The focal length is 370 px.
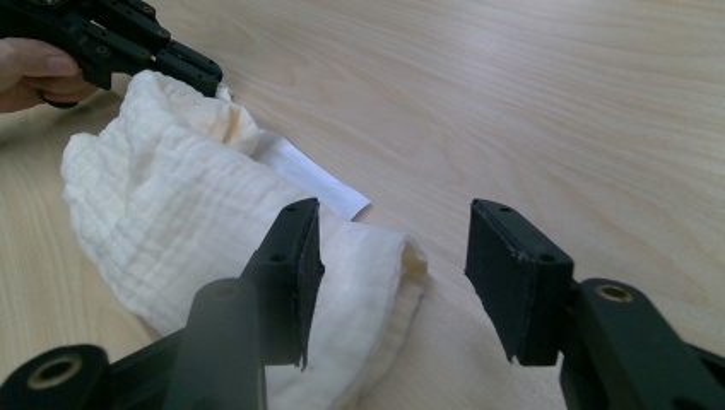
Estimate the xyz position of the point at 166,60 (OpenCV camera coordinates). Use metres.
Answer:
(-0.130, -0.097, 0.246)

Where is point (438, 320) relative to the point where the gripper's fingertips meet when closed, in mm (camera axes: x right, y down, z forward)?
(20, 35, 28)

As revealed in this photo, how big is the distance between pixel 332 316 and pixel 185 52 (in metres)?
0.221

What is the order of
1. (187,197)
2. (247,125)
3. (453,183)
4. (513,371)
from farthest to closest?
(247,125), (453,183), (187,197), (513,371)

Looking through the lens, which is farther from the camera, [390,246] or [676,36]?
[676,36]

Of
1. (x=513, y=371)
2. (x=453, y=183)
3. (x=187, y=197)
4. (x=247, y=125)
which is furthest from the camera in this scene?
(x=247, y=125)

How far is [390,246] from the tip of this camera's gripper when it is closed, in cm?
3.3

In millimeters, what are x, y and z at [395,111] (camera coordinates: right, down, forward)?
(20, -55, 215)

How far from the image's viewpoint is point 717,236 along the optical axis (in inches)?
5.26

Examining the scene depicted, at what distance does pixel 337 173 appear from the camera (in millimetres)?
197

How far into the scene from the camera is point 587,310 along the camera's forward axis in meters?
0.065

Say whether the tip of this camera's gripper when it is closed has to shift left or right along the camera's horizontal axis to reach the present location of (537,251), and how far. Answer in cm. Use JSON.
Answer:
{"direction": "right", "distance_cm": 2.6}

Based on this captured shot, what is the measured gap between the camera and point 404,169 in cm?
18.7

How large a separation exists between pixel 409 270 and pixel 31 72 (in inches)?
10.23

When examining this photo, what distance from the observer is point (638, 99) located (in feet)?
0.580

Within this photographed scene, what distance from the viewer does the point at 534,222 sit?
0.154 m

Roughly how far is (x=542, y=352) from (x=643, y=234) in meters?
0.096

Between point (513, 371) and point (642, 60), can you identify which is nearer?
point (513, 371)

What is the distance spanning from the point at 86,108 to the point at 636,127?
1.301 feet

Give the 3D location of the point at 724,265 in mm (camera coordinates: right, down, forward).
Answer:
(125, 21, 127)

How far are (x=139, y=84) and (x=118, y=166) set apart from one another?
5.1cm

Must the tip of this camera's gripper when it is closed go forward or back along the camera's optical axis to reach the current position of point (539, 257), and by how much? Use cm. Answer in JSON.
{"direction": "back", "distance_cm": 4.0}

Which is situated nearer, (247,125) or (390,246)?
(390,246)

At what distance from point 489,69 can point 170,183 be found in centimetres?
18.1

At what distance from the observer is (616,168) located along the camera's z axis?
15.9 centimetres

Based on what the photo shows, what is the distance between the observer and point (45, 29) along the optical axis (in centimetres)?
21.7

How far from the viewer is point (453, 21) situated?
253 millimetres
